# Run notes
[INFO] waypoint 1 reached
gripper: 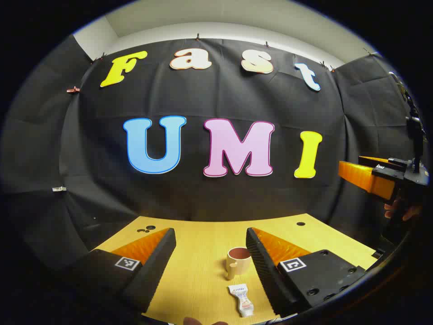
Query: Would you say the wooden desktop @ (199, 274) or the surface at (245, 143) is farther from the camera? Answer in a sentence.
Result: Seen from the camera, of the wooden desktop @ (199, 274) and the surface at (245, 143) the further one is the surface at (245, 143).
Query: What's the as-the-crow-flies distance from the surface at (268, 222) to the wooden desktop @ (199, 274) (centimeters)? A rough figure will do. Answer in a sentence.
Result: The actual distance between the surface at (268, 222) and the wooden desktop @ (199, 274) is close to 51 centimetres.
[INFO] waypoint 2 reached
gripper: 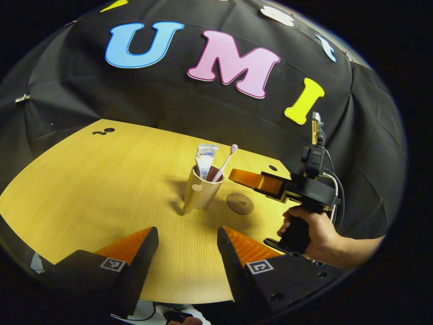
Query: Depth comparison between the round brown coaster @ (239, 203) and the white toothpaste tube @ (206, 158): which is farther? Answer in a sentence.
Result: Between the round brown coaster @ (239, 203) and the white toothpaste tube @ (206, 158), the greater distance from the camera belongs to the round brown coaster.
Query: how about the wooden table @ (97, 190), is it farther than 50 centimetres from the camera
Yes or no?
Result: No.
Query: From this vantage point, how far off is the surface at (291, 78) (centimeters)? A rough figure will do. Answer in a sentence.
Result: Along the camera's viewing axis, the surface at (291, 78) is 52 centimetres out.
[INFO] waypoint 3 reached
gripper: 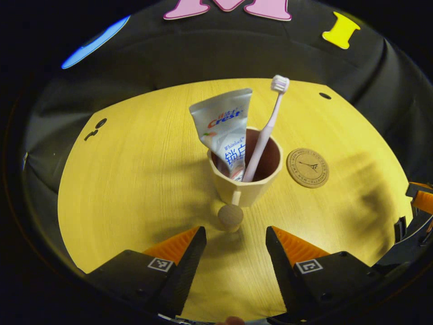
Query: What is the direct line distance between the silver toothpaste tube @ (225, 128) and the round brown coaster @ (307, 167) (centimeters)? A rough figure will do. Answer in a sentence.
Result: The silver toothpaste tube @ (225, 128) and the round brown coaster @ (307, 167) are 20 centimetres apart.
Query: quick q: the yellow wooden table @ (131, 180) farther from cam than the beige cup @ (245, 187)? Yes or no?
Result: Yes.
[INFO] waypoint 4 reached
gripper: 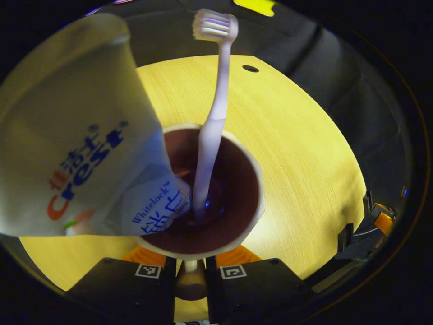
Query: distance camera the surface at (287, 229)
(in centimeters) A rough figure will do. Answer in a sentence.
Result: The camera sees the surface at (287, 229) at a depth of 19 centimetres.
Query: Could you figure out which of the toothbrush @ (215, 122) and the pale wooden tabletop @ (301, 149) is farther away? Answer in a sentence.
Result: For the toothbrush @ (215, 122) versus the pale wooden tabletop @ (301, 149), the deeper object is the pale wooden tabletop.
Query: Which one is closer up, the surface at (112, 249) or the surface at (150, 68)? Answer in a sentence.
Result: Of the surface at (112, 249) and the surface at (150, 68), nearest the camera position is the surface at (112, 249).
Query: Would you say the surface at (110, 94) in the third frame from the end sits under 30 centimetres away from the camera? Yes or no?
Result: No.
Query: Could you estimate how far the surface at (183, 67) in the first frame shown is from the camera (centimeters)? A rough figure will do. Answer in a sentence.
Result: Looking through the camera, the surface at (183, 67) in the first frame shown is about 62 centimetres away.
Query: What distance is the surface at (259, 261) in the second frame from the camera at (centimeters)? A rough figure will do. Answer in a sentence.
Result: The distance between the lens and the surface at (259, 261) in the second frame is 7 centimetres.
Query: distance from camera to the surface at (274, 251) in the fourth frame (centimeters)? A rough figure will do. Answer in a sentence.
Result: The surface at (274, 251) in the fourth frame lies at roughly 18 centimetres from the camera.
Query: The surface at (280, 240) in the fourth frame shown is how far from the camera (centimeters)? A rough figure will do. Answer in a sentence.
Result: The camera is separated from the surface at (280, 240) in the fourth frame shown by 19 centimetres.
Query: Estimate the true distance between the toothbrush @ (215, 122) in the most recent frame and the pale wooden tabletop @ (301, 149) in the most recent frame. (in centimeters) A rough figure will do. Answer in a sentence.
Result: The direct distance between the toothbrush @ (215, 122) in the most recent frame and the pale wooden tabletop @ (301, 149) in the most recent frame works out to 25 centimetres.
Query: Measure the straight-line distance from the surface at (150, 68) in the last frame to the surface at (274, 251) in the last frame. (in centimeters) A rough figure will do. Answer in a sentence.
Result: The Euclidean distance from the surface at (150, 68) in the last frame to the surface at (274, 251) in the last frame measures 55 centimetres.
